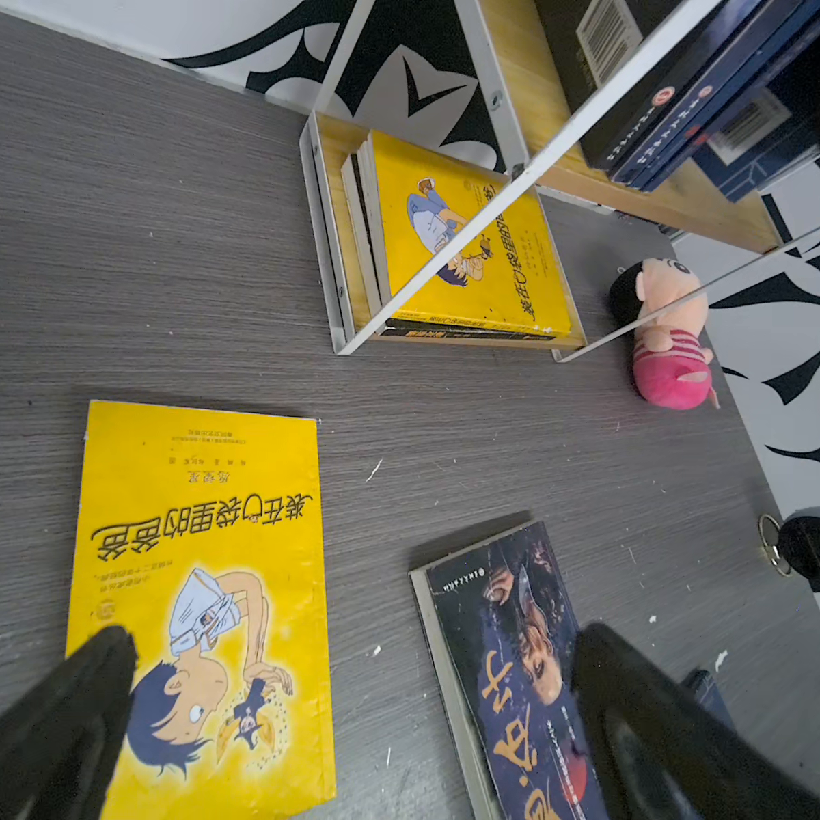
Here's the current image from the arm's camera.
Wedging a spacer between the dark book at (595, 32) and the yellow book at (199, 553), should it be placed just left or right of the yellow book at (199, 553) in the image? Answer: right
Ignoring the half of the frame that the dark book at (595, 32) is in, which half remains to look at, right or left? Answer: left
